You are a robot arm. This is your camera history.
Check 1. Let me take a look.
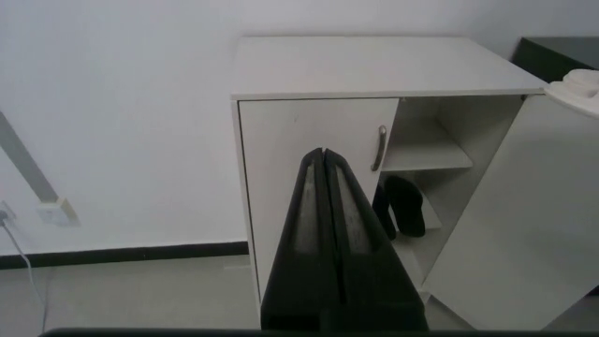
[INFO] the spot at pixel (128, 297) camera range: 1.027 m
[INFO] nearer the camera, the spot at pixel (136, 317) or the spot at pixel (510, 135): The spot at pixel (510, 135)
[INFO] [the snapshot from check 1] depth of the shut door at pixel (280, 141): 0.530 m
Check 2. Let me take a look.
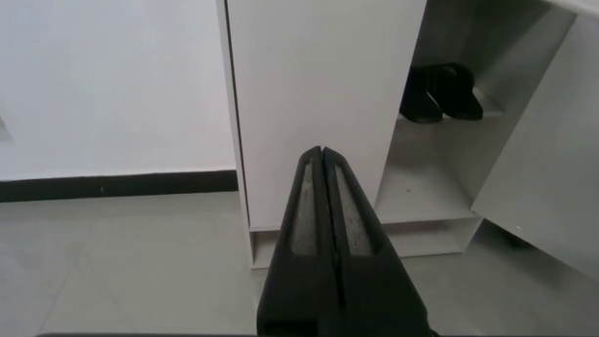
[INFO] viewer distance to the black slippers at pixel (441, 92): 0.651 m
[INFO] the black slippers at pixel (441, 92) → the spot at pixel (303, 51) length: 0.353 m
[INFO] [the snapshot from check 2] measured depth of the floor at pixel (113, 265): 0.753 m
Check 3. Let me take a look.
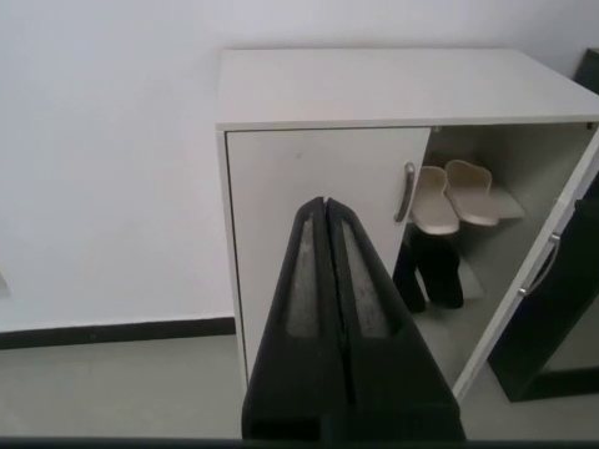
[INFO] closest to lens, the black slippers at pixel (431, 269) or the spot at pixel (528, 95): The spot at pixel (528, 95)
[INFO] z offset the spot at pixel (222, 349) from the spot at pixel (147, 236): 0.207 m
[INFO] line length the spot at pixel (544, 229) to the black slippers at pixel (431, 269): 0.254 m
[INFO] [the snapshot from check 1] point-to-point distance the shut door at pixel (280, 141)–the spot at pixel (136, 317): 0.854 m
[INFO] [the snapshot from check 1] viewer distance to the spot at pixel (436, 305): 1.063 m
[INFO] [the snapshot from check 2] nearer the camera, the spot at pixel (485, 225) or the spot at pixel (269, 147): The spot at pixel (269, 147)
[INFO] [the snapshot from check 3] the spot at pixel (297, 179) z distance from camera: 0.552 m
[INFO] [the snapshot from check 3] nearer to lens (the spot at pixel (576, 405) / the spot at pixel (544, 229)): The spot at pixel (544, 229)
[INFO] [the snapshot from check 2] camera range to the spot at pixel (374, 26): 0.434 m
